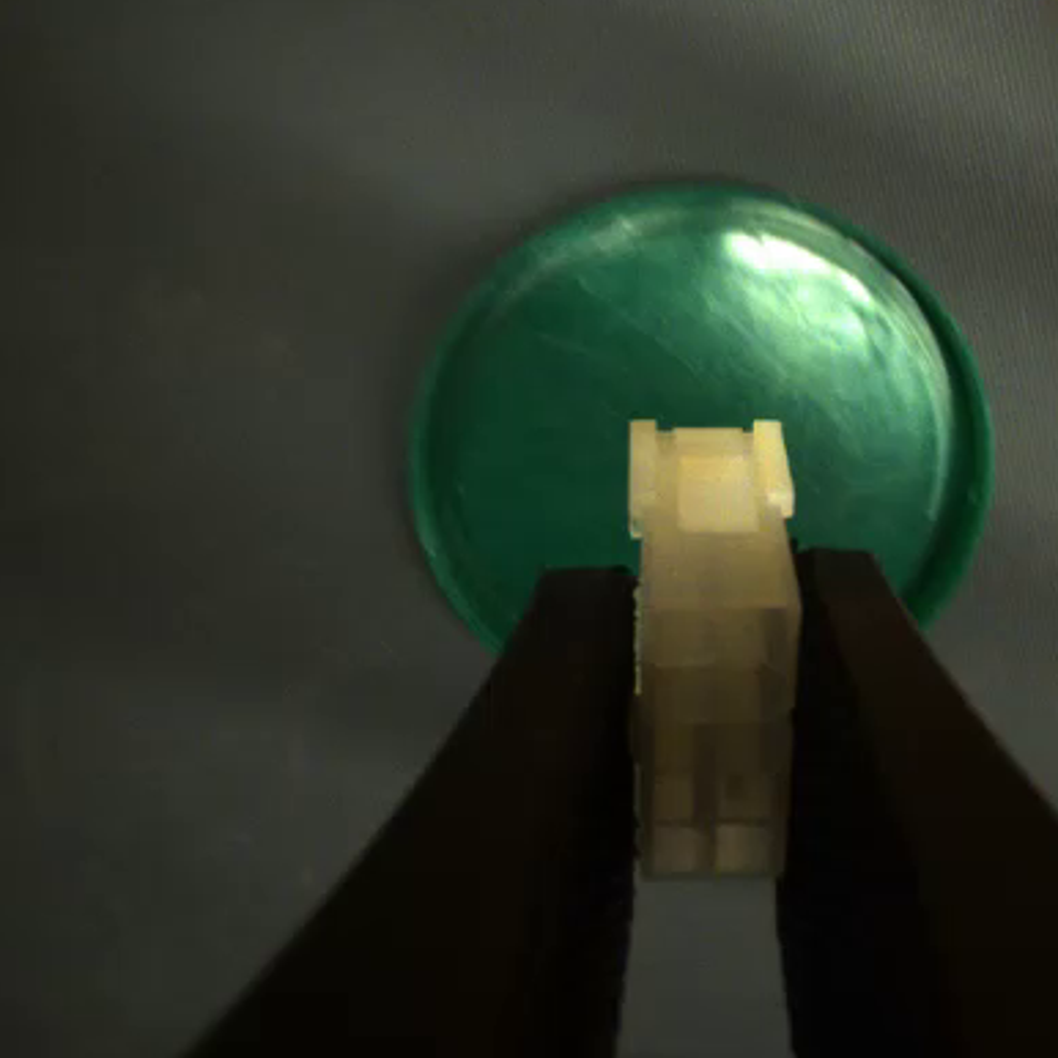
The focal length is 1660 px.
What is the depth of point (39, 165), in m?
0.208
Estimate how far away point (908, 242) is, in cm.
21.2
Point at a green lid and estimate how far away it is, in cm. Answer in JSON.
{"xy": [683, 305], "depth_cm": 21.2}
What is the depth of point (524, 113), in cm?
20.6
